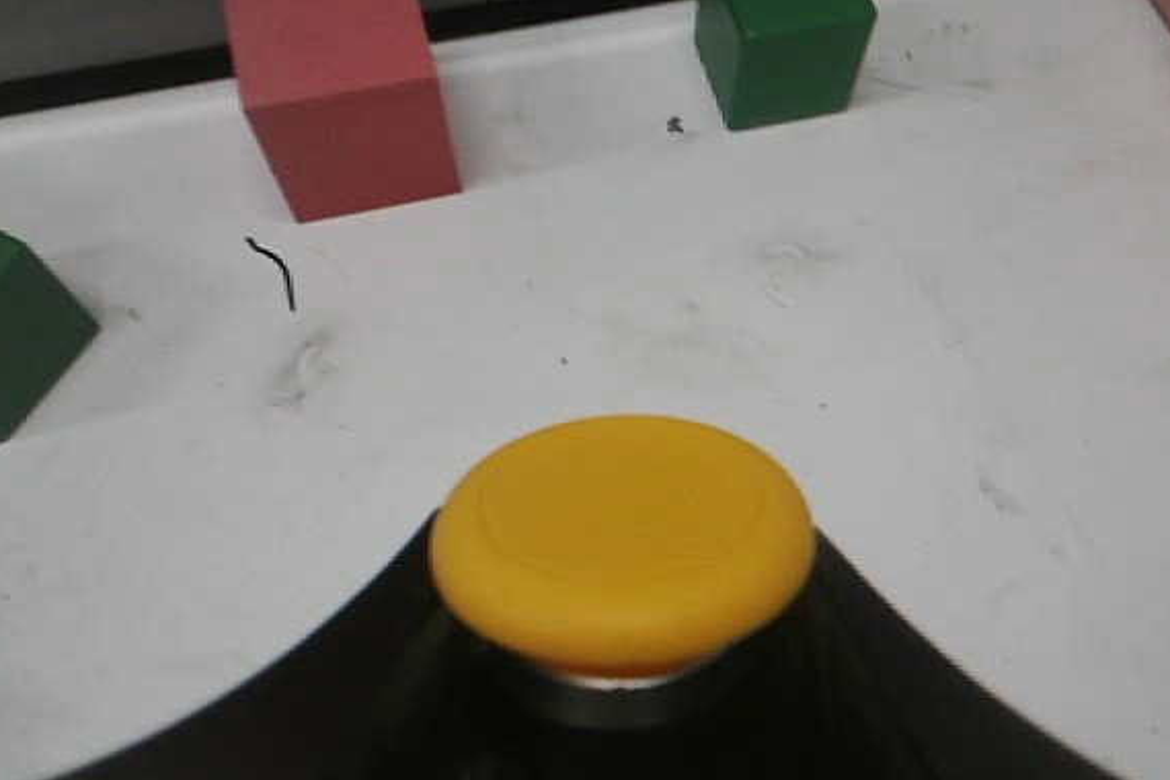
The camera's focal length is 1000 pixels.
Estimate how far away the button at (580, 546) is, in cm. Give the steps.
Physical span ≈ 3.7 cm
Edge pixels: (432, 546), (813, 546)
Span in the image = 813 − 432 = 381 px
Distance from the camera = focal length × physical span / span in the image = 1000 × 3.7 / 381 = 9.7 cm
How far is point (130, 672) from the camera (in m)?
0.285
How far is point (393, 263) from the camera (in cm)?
35.1
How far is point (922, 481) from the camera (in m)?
0.321
